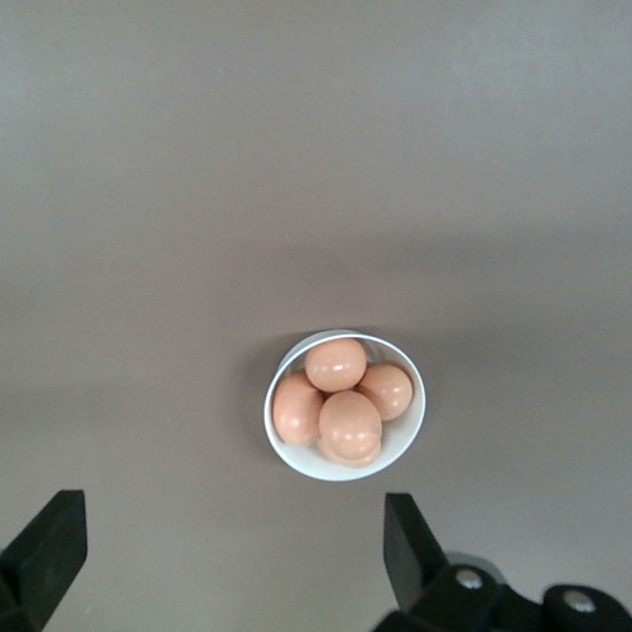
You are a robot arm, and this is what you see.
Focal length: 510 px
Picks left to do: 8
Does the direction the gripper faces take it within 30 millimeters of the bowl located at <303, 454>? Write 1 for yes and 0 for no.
0
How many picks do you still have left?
8 picks
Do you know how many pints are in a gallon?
There are eight pints in a gallon.
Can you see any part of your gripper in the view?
Yes, dark gripper parts are visible along the bottom edge.
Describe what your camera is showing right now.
A white bowl holding several brown eggs sits on a plain grey surface, with black gripper fingers at the bottom corners.
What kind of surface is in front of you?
It's a plain, smooth grey surface with a slight sheen.
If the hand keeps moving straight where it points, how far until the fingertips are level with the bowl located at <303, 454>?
~209 millimeters
